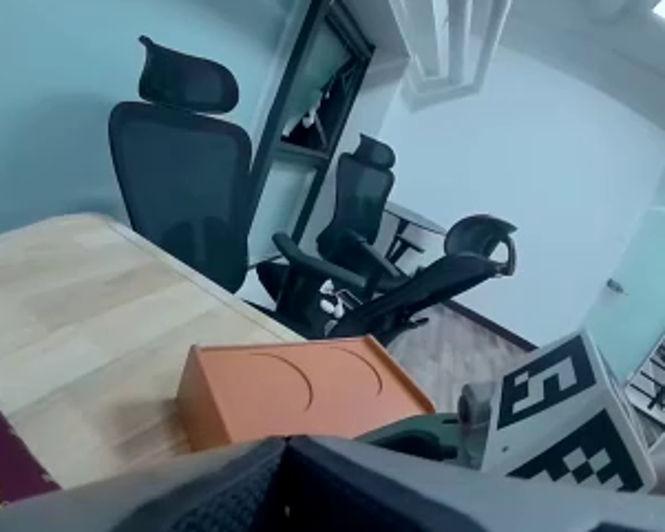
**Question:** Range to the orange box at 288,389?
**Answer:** ~30.7 cm.

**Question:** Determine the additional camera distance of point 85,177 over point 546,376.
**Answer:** ~67.2 cm.

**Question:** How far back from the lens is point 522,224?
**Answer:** ~300.4 cm.

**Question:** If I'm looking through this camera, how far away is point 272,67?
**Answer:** ~145.3 cm.

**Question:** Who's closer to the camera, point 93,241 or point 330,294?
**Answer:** Point 93,241.

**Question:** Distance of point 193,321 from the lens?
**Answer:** ~43.8 cm.

